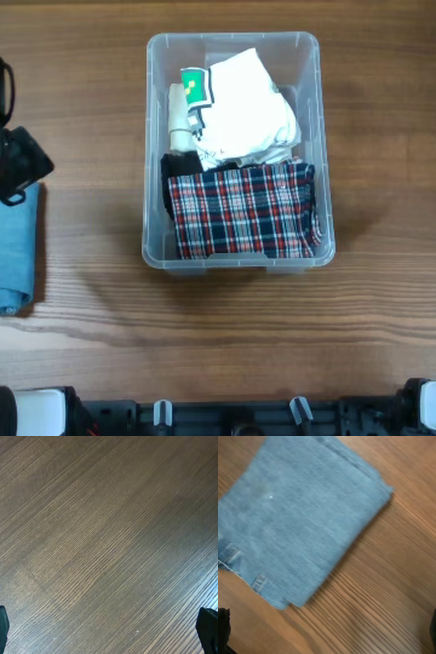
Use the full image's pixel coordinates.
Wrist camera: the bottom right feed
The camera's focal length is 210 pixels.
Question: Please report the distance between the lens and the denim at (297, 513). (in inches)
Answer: Approximately 10.3 in.

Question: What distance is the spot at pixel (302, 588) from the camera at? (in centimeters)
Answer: 27.3 cm from the camera.

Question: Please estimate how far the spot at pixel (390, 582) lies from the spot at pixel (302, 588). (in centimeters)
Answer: Looks like 12.8 cm.

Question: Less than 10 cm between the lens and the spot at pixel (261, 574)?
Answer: no

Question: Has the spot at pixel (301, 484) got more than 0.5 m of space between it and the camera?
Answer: no

